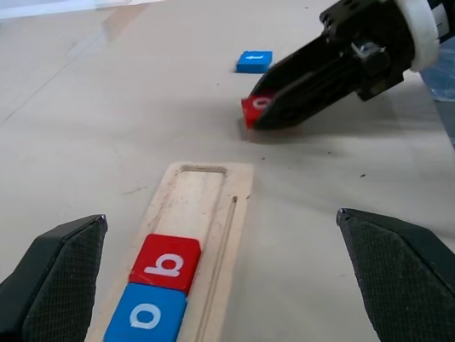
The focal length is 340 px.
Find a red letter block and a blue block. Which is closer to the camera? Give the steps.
Red letter block: pixel (168, 259), depth ≈ 17.1 cm
Blue block: pixel (146, 319), depth ≈ 14.8 cm
Compare the depths: 14.8 < 17.1
Answer: blue block
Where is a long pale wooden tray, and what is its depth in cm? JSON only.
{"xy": [199, 200], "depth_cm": 21.0}
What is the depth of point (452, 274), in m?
0.063
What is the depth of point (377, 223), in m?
0.083
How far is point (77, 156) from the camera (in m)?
0.269
